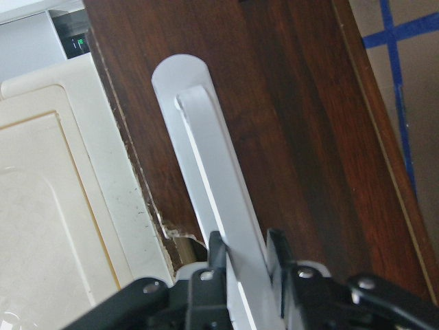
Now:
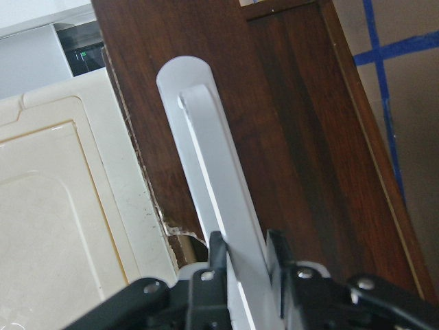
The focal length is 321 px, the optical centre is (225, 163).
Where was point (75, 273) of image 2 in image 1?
[63, 276]
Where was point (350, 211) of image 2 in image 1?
[357, 207]
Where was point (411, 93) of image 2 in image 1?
[427, 78]
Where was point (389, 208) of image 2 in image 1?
[399, 203]
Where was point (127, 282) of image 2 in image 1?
[118, 286]
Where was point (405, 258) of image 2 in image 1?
[416, 256]
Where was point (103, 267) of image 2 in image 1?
[92, 269]
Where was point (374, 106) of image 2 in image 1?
[384, 93]
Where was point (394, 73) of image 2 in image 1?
[408, 56]
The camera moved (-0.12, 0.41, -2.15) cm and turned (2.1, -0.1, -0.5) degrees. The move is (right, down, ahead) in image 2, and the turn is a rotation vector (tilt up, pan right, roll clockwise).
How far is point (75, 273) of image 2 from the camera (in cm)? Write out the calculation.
Match in image 1: (63, 276)
Lens distortion: small
Corrected for the turn = (63, 276) rotated by (-2.1, 0.1, 0.5) degrees = (60, 288)
Shift in x = 60 - 75 = -15 px
Pixels from centre = 60 - 225 = -165 px
Depth = (focal length · move right - pixels from centre · move ahead) / shift = (321 · (-0.12) - (-165) · (-2.15)) / (-15) = (-38.52 - 354.75) / (-15) = -393.27 / (-15) = 26.2 cm
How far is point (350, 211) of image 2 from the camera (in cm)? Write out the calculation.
Match in image 1: (357, 207)
Lens distortion: small
Corrected for the turn = (357, 207) rotated by (-2.1, 0.1, 0.5) degrees = (358, 220)
Shift in y = 220 - 211 = 9 px, too small to triangulate
Estimated depth ≈ 27.8 cm
